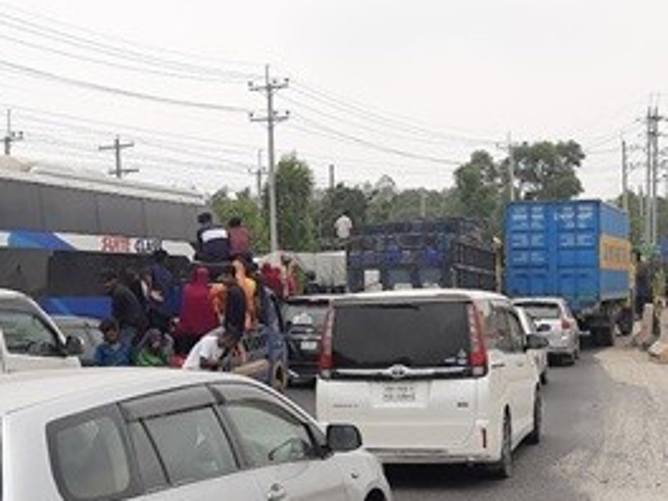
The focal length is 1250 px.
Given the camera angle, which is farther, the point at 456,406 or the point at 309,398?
the point at 309,398

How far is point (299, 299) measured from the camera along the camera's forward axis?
21185 mm

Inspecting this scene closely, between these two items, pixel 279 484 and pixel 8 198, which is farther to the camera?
pixel 8 198

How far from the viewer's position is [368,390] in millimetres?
11287

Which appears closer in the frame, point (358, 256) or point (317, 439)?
point (317, 439)

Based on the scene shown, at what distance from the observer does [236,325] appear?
1491 cm

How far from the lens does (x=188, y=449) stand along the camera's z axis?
538 centimetres

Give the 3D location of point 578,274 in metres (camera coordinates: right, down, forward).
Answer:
(5.80, 0.59, 30.56)

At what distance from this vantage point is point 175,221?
23757 mm

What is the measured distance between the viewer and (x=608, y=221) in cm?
3203

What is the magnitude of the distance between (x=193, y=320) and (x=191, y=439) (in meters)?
11.2

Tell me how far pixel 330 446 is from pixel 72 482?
2330mm

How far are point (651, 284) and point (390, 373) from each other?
33236mm

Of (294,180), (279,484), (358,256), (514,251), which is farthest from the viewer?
(294,180)

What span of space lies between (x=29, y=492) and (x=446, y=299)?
23.7 ft

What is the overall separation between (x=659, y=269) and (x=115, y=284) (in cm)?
2848

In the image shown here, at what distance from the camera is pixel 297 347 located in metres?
20.4

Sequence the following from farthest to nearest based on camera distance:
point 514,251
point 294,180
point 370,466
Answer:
point 294,180 → point 514,251 → point 370,466

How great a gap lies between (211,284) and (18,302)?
5.86 meters

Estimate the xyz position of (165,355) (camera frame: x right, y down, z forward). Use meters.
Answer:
(-2.21, 1.38, 16.30)

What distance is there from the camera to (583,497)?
10.9 metres

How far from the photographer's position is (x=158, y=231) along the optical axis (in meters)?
22.9

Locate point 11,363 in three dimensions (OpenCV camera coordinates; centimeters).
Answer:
(-275, 96, 1048)
